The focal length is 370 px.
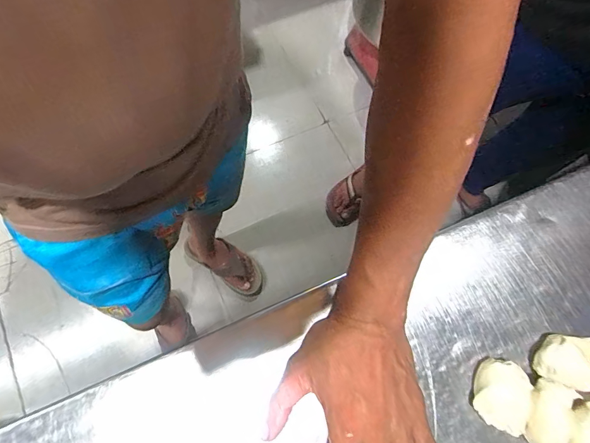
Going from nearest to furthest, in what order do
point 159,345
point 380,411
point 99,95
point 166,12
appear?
point 166,12 → point 99,95 → point 380,411 → point 159,345

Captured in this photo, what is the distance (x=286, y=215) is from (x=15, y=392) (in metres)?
0.92

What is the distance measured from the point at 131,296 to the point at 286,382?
1.160ft

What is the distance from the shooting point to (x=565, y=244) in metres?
0.38

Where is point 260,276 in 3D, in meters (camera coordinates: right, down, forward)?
(-0.107, 0.174, 1.158)

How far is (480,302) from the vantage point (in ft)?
1.16

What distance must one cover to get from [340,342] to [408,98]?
186 mm

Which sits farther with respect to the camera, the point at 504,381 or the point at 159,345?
the point at 159,345

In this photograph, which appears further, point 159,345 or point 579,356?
point 159,345

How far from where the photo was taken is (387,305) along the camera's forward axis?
28.6 cm

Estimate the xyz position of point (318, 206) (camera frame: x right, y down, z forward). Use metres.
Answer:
(0.080, -0.051, 1.256)

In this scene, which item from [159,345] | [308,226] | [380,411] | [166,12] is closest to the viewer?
[166,12]

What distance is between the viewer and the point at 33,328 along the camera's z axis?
107.2 cm

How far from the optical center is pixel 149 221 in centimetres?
49.2

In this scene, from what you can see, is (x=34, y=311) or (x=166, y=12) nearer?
(x=166, y=12)

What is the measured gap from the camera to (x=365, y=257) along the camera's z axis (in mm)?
274

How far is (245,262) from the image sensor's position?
113.3cm

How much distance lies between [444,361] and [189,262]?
0.93 metres

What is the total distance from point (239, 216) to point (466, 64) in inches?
42.23

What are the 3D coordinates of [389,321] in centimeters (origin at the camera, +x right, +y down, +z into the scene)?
(7.5, 7.8, 29.2)

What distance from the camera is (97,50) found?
0.611 ft

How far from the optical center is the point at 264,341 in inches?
13.00
